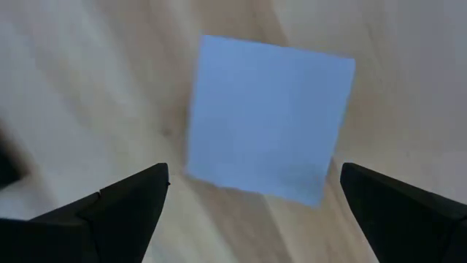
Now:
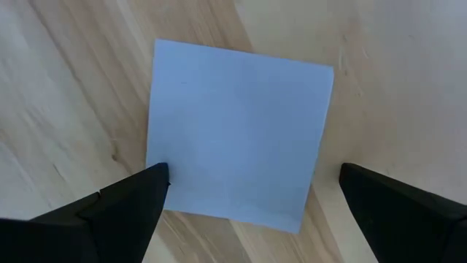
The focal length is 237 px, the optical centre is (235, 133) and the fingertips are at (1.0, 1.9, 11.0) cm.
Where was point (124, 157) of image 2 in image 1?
[174, 133]
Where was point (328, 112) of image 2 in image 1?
[348, 101]
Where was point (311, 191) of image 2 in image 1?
[331, 166]
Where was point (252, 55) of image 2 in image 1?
[284, 48]
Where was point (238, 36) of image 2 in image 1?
[274, 32]
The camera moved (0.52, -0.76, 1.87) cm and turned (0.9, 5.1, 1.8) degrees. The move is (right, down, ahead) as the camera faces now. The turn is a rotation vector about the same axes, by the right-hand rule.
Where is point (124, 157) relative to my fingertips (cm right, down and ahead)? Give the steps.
Match in image 1: (174, 133)
Lens distortion: small
With the camera's turn undone = (174, 133) rotated by (-0.9, -5.1, -1.8) degrees = (151, 139)
Shift in x = 151 - 124 = 27 px
Pixels from centre = 151 - 235 = -84 px
Depth = (focal length · move right - pixels from centre · move ahead) / shift = (237 · 0.52 - (-84) · 1.87) / 27 = (123.24 - (-157.08)) / 27 = 280.32 / 27 = 10.4 cm
Right of the camera = (x - centre x) · depth / focal length = (124 - 235) · 10.4 / 237 = -4.9 cm
Down from the camera = (y - centre y) · depth / focal length = (157 - 133) · 10.4 / 237 = 1.1 cm
From the fingertips = (right, down, depth) - fingertips = (-4.9, 1.1, 10.4) - (1.0, 1.9, 11.0) = (-5.9, -0.8, -0.6) cm
Between the fingers? no
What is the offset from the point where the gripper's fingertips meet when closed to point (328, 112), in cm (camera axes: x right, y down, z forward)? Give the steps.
Match in image 1: (348, 101)
Lens distortion: small
With the camera's turn undone = (348, 101) rotated by (-0.9, -5.1, -1.8) degrees = (322, 103)
Shift in y = 103 - 112 = -9 px, too small to triangulate
Estimated depth ≈ 10.3 cm
Right of the camera = (x - centre x) · depth / focal length = (328 - 235) · 10.3 / 237 = 4.0 cm
Down from the camera = (y - centre y) · depth / focal length = (112 - 133) · 10.3 / 237 = -0.9 cm
From the fingertips = (right, down, depth) - fingertips = (4.0, -0.9, 10.3) - (1.0, 1.9, 11.0) = (3.0, -2.8, -0.7) cm
Between the fingers? no
